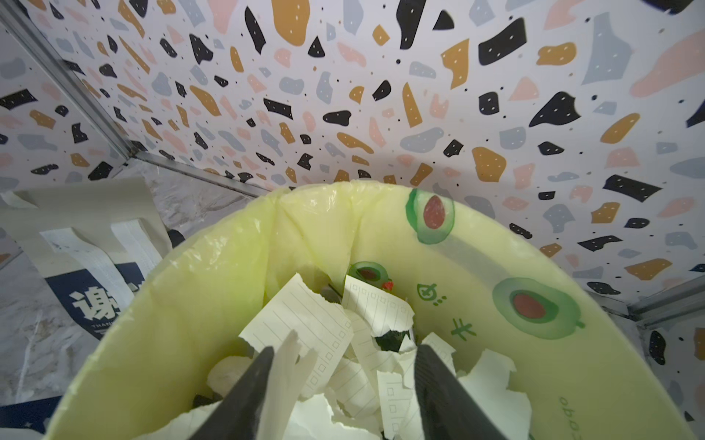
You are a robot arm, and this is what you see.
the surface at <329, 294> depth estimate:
25.9 centimetres
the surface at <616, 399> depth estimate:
12.1 centimetres
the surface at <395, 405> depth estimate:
17.8 centimetres
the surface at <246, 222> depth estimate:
16.1 centimetres
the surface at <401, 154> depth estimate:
39.8 centimetres
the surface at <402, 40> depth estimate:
28.5 centimetres
